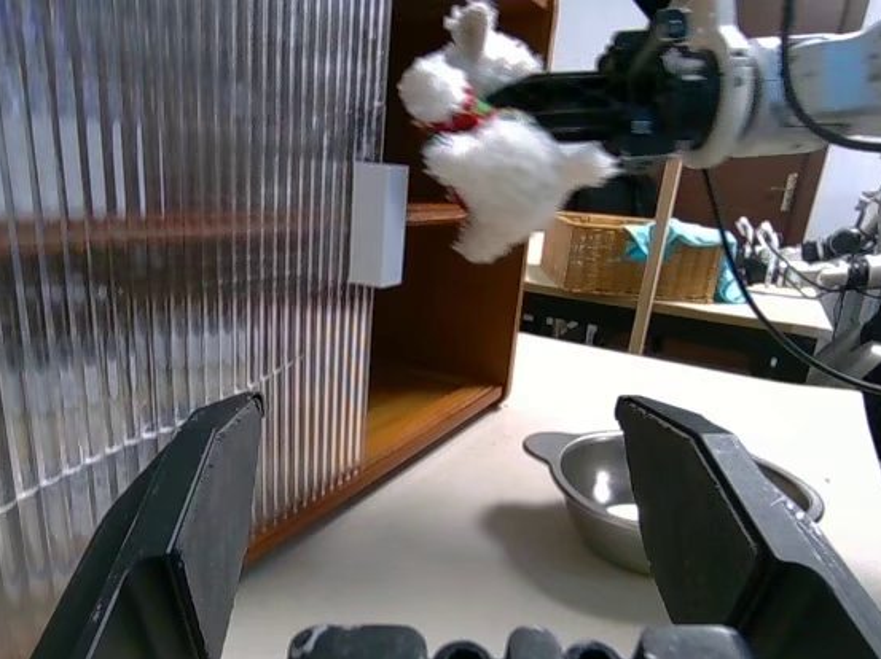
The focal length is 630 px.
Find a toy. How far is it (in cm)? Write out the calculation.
Pixel: (502, 166)
Endpoints: (424, 56), (548, 223)
Apparent size = √((548 − 424)² + (223 − 56)²) = 208 px
True size ≈ 10.6 cm
Distance = focal length × true size / apparent size = 630 × 10.6 / 208 = 32.1 cm
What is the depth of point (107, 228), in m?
0.21
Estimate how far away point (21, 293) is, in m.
0.19
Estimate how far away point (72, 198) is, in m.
0.19
